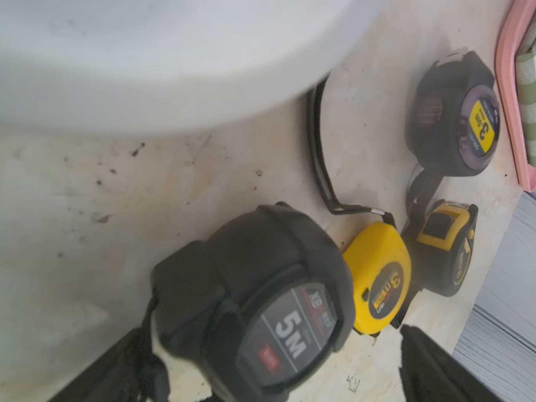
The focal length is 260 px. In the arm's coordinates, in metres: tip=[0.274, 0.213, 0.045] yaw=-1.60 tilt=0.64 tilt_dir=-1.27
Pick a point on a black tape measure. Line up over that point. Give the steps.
Black tape measure: pixel (264, 300)
Going straight down, the gripper lands at: (278, 333)
Error right in the picture ≈ -0.011 m
Error up in the picture ≈ 0.023 m
Picture right, in the arm's axes = (cos(yaw), sin(yaw)) = (cos(-1.60), sin(-1.60)) = (-0.029, -1.000)
Picture up, in the arm's axes = (-sin(yaw), cos(yaw)) = (1.000, -0.029)
Move = error right × picture right + error up × picture up = -0.011 × (-0.029, -1.000) + 0.023 × (1.000, -0.029) = (0.023, 0.010) m
Target = tip + move = (0.274, 0.213) + (0.023, 0.010) = (0.297, 0.223) m
Distance to move = √(0.023² + 0.010²) = 0.025 m
Lined up before the move (within 0.02 m)? 0.025 ≥ 0.02, so no
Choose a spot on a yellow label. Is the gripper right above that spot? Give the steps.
Yellow label: pixel (482, 127)
Going straight down, the gripper lands at: (278, 333)
Error right in the picture ≈ 0.150 m
Error up in the picture ≈ 0.063 m
Picture right, in the arm's axes = (cos(yaw), sin(yaw)) = (cos(-1.60), sin(-1.60)) = (-0.029, -1.000)
Picture up, in the arm's axes = (-sin(yaw), cos(yaw)) = (1.000, -0.029)
Move = error right × picture right + error up × picture up = 0.150 × (-0.029, -1.000) + 0.063 × (1.000, -0.029) = (0.059, -0.152) m
Target = tip + move = (0.274, 0.213) + (0.059, -0.152) = (0.333, 0.061) m
Distance to move = √(0.059² + (-0.152)²) = 0.163 m
Lined up (within 0.02 m)? 0.163 ≥ 0.02, so no
